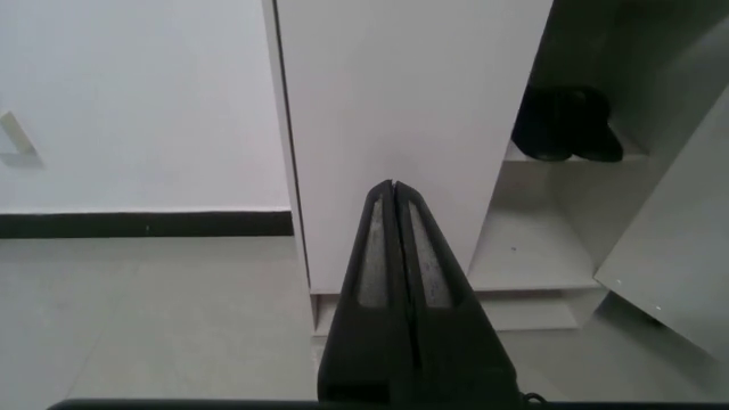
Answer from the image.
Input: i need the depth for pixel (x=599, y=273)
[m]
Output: 0.590 metres
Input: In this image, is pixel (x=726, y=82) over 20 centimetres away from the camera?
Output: yes
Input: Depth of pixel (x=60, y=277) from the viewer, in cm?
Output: 76.2 centimetres
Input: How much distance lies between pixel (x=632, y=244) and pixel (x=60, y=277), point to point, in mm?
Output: 1037 millimetres
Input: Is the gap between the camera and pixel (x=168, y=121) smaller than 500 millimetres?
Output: no
